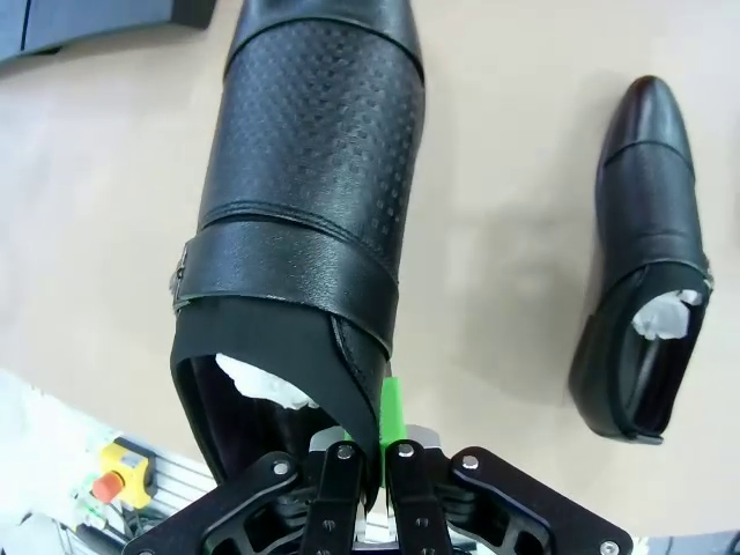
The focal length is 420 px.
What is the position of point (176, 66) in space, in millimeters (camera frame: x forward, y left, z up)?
(321, 179, 203)

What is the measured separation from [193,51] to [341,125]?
30.5 centimetres

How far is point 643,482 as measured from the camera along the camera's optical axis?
0.311 meters

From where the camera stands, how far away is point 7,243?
0.374 meters

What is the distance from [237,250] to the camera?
0.343ft

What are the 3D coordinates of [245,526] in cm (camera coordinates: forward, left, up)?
(8.3, 2.9, -5.5)

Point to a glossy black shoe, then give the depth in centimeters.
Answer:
[312,198], 10.9 centimeters

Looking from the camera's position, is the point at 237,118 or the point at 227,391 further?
the point at 227,391

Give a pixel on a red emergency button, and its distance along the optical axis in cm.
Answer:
(110, 485), 46.0 cm

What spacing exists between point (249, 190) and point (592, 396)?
249mm

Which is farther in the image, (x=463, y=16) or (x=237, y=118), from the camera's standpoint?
(x=463, y=16)

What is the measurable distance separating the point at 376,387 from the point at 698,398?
36.1 centimetres

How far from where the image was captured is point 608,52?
272mm

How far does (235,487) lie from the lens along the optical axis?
0.088m

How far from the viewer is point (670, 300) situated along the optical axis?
224 mm

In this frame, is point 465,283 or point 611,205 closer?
point 611,205

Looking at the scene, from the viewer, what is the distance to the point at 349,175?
11.4 centimetres

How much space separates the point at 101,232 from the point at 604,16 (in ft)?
1.662

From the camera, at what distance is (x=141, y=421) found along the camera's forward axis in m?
0.369
